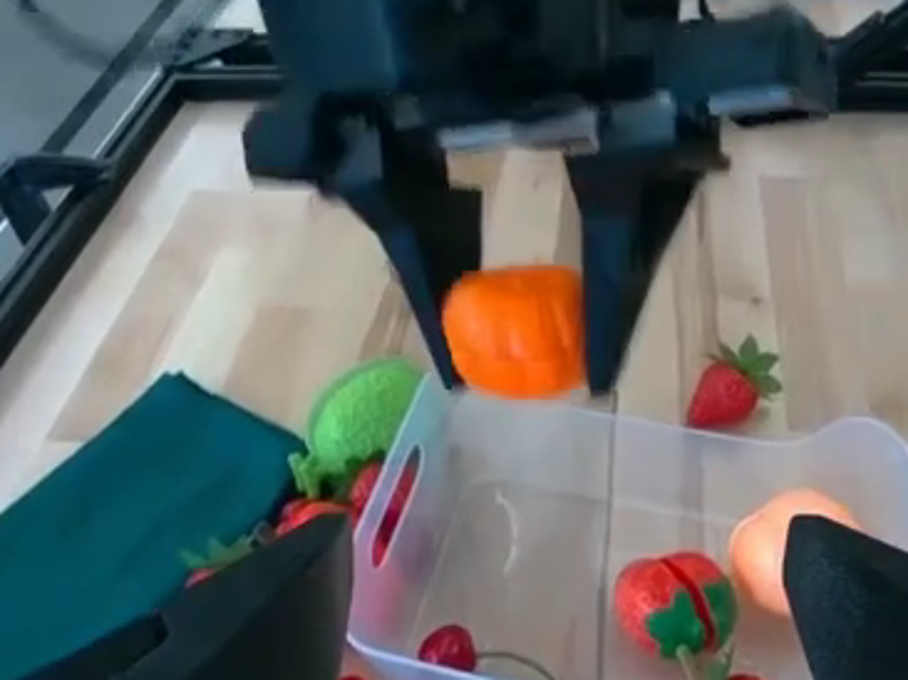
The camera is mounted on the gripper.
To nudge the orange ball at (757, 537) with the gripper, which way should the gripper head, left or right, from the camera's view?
right

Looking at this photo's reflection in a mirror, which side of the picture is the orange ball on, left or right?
left

